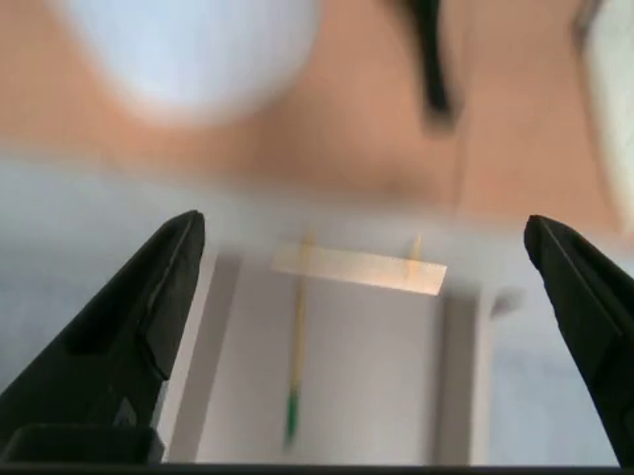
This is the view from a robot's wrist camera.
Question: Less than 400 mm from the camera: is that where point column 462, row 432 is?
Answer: No

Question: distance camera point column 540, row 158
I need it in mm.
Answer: 276

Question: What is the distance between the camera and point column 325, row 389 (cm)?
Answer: 63.2

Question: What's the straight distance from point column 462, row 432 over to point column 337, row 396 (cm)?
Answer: 18.6

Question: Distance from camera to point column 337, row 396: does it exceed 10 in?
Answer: Yes

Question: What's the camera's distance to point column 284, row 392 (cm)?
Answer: 63.1

